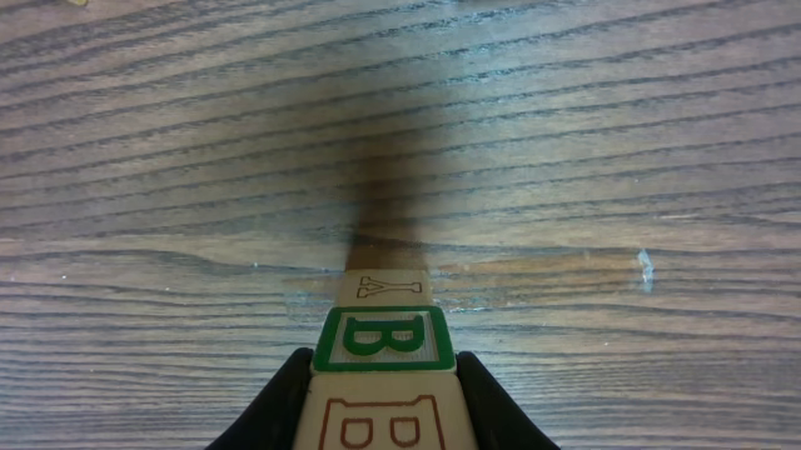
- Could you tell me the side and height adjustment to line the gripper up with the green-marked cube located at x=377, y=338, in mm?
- 4mm to the left, 10mm up
